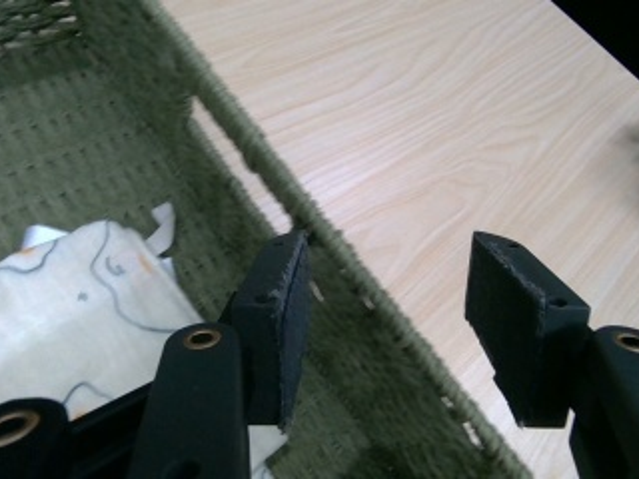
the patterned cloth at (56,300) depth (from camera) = 0.212 metres
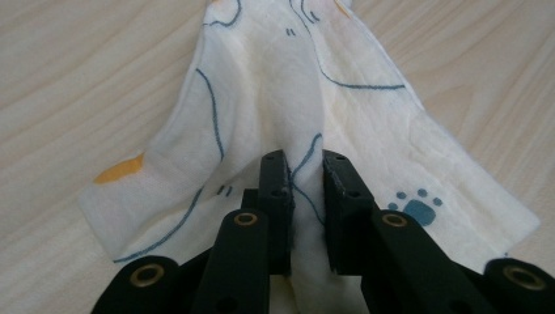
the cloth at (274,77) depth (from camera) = 0.106 metres
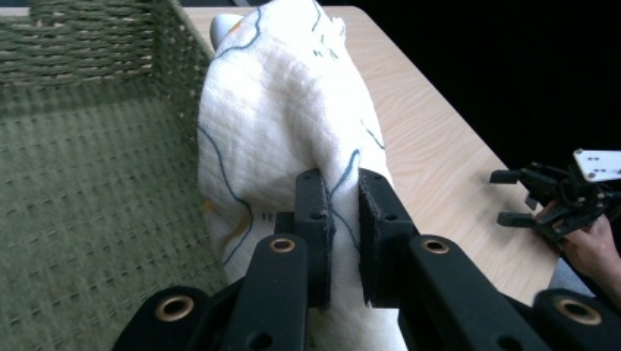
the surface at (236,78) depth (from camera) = 0.119 metres
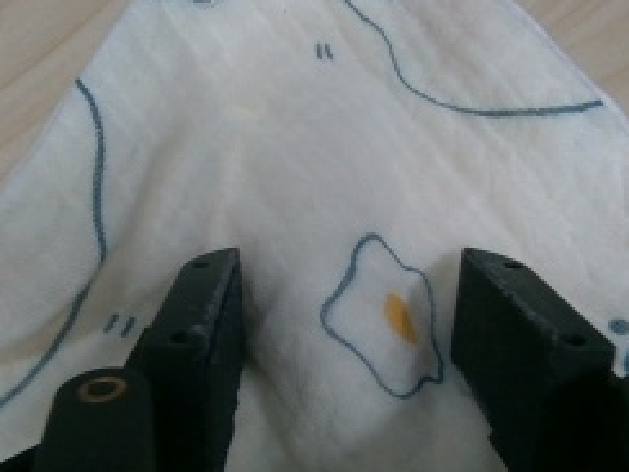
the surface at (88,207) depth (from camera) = 0.101 metres
